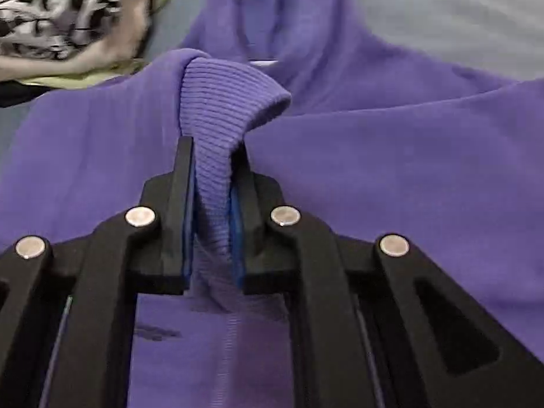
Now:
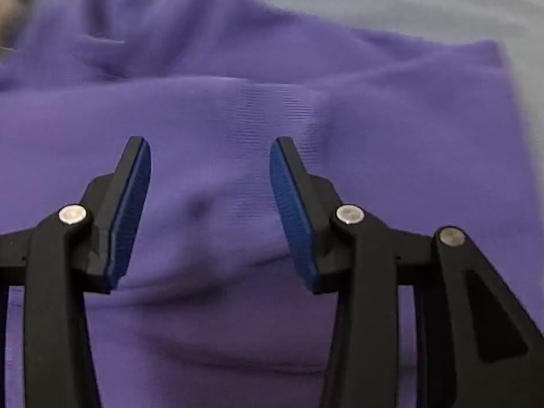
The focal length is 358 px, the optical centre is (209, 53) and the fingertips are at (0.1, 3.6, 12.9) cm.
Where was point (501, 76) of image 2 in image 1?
out of view
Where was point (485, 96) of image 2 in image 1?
[537, 121]
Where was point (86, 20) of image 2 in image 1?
[237, 48]
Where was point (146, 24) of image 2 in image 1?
[288, 54]
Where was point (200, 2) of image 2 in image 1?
[334, 37]
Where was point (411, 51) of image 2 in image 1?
[490, 85]
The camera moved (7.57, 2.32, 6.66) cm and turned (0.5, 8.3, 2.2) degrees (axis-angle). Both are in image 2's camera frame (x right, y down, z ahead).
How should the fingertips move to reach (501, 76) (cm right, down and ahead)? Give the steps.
Same point in image 1: out of view, so can't triangulate
Estimated depth ≈ 16.2 cm
Right of the camera ≈ 17.7 cm
Down from the camera ≈ 1.4 cm
Offset = (right, down, depth) − fingertips = (17.7, 1.4, 16.2) − (0.1, 3.6, 12.9) = (17.6, -2.2, 3.3) cm
Would closing now pinch that exact spot? no
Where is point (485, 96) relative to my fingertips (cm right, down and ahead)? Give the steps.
Same point in image 1: (537, 121)
Lens distortion: too large to triangulate
Estimated depth ≈ 16.1 cm
Right of the camera ≈ 16.1 cm
Down from the camera ≈ 2.5 cm
Offset = (right, down, depth) − fingertips = (16.1, 2.5, 16.1) − (0.1, 3.6, 12.9) = (16.0, -1.1, 3.2) cm
Would closing now pinch that exact spot? no
